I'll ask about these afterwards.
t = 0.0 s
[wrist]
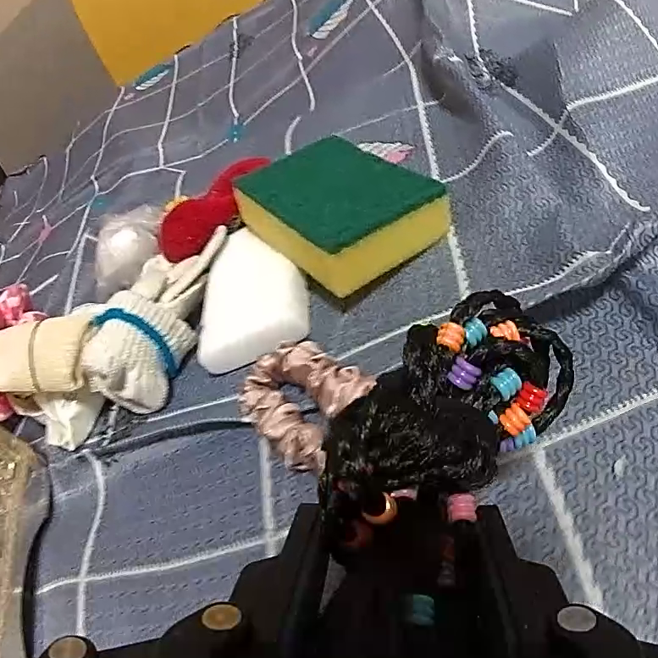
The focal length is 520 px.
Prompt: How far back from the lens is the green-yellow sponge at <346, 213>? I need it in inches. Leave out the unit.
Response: 8.9

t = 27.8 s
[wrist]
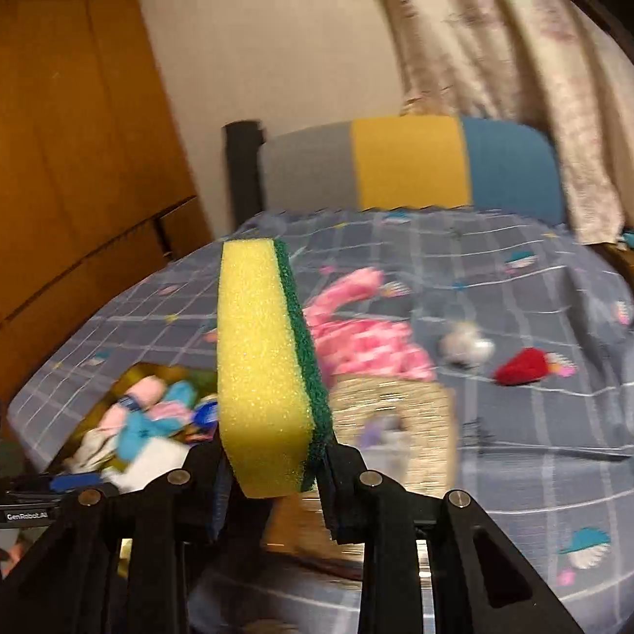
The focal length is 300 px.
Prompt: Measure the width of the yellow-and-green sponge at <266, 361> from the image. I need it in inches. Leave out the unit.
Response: 1.2

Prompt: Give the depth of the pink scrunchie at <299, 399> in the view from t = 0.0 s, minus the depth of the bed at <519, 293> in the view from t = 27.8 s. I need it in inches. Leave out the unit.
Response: -9.0

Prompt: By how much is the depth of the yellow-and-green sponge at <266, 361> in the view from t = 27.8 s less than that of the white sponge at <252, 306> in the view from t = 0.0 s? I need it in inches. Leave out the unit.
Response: 6.3

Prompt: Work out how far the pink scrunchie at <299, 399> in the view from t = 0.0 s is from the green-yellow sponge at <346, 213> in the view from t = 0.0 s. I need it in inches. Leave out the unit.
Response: 3.4

